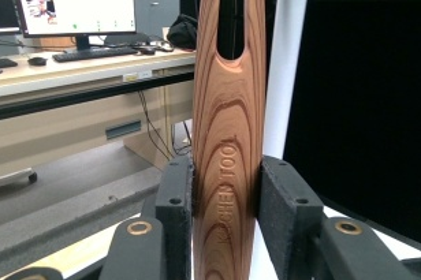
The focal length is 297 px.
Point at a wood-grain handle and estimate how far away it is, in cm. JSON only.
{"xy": [227, 163], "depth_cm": 9.9}
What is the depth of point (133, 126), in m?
1.652
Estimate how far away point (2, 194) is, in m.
1.724
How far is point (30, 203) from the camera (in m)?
1.647
